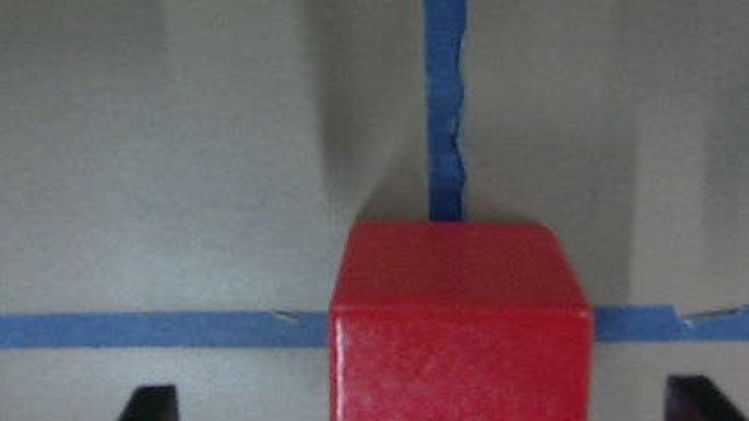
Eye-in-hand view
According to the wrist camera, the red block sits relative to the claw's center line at 1.8 cm up.
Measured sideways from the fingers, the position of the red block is 0.8 cm to the right.
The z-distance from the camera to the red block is 15.0 cm.
